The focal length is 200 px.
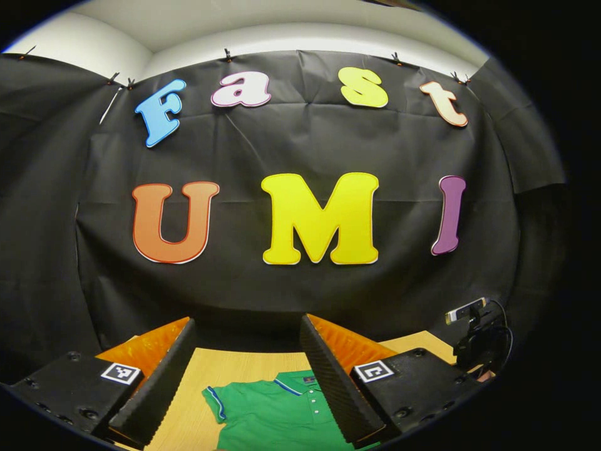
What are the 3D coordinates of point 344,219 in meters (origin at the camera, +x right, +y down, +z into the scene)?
(0.125, -0.019, 0.548)

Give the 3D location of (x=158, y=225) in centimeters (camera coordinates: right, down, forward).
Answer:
(-43.4, 0.0, 49.7)

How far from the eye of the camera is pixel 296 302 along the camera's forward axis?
0.545 metres

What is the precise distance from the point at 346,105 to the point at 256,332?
886 millimetres

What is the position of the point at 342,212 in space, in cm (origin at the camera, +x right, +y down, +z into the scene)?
(11.8, -4.0, 54.7)

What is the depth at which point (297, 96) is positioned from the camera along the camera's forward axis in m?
0.538

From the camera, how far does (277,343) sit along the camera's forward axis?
55.2 cm

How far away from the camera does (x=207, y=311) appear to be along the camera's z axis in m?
0.505

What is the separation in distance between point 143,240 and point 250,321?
44.8 cm

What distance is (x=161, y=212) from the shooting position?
50.2 cm

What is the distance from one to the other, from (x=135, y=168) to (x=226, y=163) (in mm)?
346

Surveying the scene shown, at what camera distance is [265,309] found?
20.99 inches

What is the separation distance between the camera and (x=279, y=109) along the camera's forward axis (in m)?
0.539

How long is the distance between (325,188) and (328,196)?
1.07 inches

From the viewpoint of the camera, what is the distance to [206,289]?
50.9 cm

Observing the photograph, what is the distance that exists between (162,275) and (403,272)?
2.455ft

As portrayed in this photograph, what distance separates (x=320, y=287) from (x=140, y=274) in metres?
0.580

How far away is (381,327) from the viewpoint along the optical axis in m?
0.546
